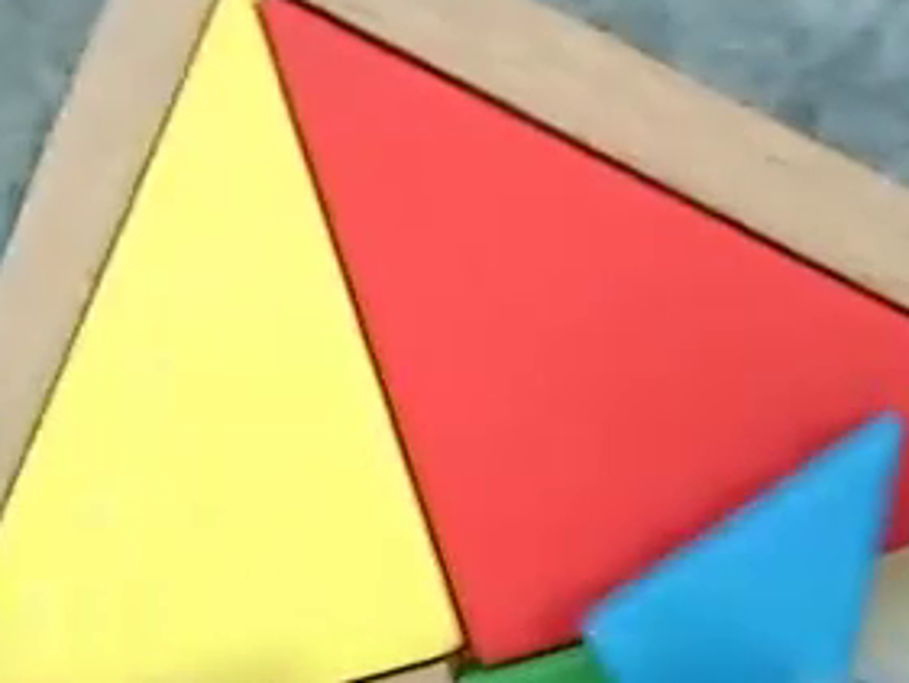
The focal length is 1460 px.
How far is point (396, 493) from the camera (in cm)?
14.7
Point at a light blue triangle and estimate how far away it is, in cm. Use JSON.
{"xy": [761, 610], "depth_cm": 13.4}
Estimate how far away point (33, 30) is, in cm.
15.3
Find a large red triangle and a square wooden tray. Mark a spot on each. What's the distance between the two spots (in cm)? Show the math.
Large red triangle: pixel (651, 370), depth ≈ 14.0 cm
Square wooden tray: pixel (761, 137), depth ≈ 13.6 cm
Gap across the image ≈ 2.3 cm
Depth gap = 14.0 - 13.6 = 0.4 cm
Total distance = sqrt(gap across the image^2 + depth gap^2) = sqrt(2.3^2 + 0.4^2) = 2.3 cm
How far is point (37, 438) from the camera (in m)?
0.153
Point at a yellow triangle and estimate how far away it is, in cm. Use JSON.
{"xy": [195, 464], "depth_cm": 15.0}
